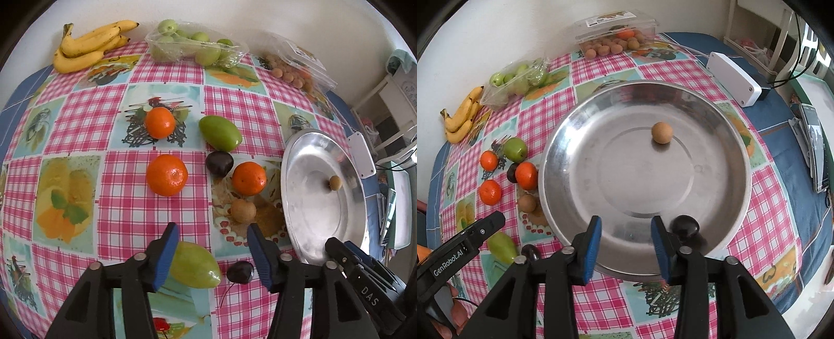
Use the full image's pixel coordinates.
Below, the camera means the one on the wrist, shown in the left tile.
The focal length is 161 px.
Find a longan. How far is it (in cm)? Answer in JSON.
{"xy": [243, 210], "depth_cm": 15.6}
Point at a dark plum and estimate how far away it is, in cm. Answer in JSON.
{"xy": [219, 163], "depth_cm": 16.8}
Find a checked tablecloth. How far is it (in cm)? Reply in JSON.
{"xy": [104, 182], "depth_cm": 15.3}
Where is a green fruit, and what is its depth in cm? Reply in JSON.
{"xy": [195, 264], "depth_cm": 12.2}
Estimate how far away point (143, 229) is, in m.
0.150
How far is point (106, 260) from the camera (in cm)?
12.8
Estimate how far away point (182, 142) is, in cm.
19.0
